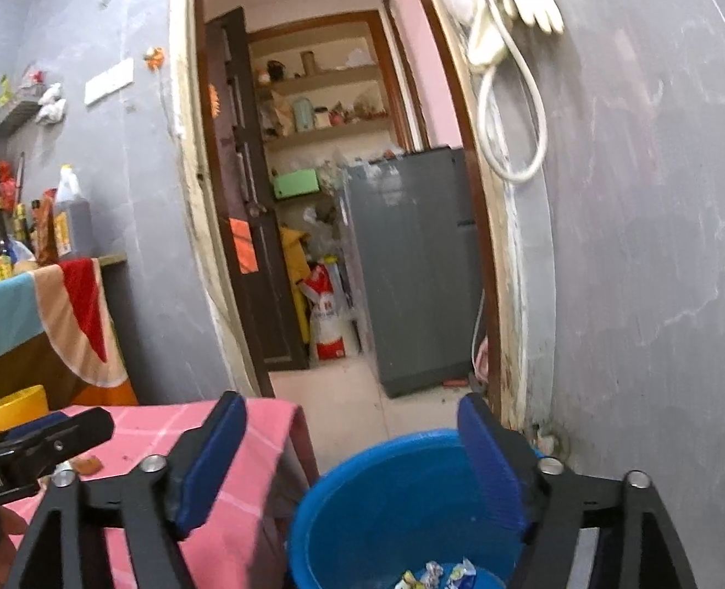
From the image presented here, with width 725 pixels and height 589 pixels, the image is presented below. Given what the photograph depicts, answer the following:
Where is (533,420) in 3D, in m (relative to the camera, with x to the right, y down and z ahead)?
(0.512, 0.367, 0.859)

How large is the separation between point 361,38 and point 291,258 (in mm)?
1592

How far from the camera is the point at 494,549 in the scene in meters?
0.351

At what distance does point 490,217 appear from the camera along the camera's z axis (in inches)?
30.77

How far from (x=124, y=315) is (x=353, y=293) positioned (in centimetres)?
98.1

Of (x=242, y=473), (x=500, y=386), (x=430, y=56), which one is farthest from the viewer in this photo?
(x=430, y=56)

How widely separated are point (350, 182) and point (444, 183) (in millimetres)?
324

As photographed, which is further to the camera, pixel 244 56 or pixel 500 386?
pixel 244 56

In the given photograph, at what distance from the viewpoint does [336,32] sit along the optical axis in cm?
171.4

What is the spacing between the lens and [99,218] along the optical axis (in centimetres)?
67.0

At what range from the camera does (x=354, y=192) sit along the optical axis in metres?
1.061

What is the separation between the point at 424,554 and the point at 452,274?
0.915 metres

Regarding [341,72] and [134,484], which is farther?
[341,72]

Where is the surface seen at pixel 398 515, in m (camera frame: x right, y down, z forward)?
(0.052, 0.294, 0.382)

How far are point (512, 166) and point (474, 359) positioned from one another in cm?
74.0

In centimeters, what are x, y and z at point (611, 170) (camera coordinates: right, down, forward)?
(46.0, -23.0, 46.6)

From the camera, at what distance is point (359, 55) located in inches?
68.56

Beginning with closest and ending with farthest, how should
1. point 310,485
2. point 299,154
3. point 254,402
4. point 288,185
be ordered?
point 254,402, point 310,485, point 288,185, point 299,154

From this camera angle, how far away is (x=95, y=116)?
0.607 m

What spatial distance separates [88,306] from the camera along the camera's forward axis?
531 mm

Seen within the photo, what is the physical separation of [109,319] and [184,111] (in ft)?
1.700

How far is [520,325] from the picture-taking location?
798 mm
